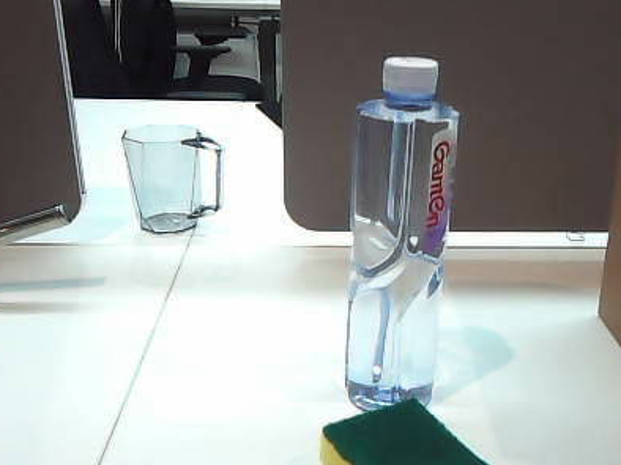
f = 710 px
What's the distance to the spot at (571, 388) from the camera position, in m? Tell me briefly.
The depth of the spot at (571, 388) is 0.511 meters.
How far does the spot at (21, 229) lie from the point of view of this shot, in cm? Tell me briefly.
The spot at (21, 229) lies at roughly 62.0 centimeters from the camera.
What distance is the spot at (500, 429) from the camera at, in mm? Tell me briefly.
The camera is separated from the spot at (500, 429) by 466 millimeters.
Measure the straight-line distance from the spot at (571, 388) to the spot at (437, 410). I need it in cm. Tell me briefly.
A string stretched from the spot at (571, 388) to the spot at (437, 410) would measure 10.5 centimeters.
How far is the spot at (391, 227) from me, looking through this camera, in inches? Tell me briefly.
The distance from the camera to the spot at (391, 227) is 17.0 inches.
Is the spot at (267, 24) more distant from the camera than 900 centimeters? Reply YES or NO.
NO
